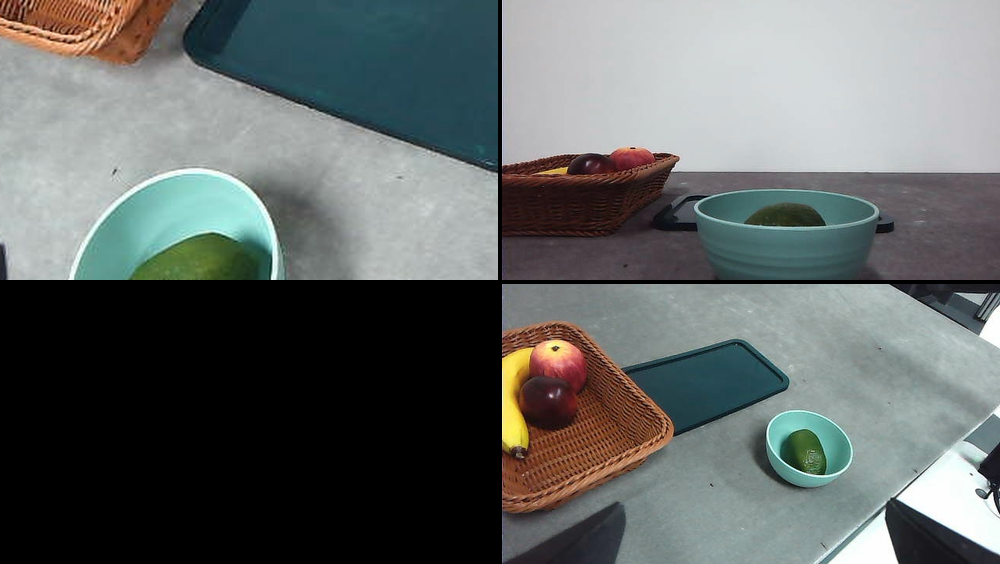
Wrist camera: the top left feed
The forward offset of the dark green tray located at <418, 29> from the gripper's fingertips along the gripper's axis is three hundred twenty-two millimetres.
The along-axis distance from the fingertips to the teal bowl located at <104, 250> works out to two hundred twenty millimetres.
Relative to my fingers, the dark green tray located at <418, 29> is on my right.
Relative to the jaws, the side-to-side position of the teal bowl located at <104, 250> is eighty-five millimetres to the left.
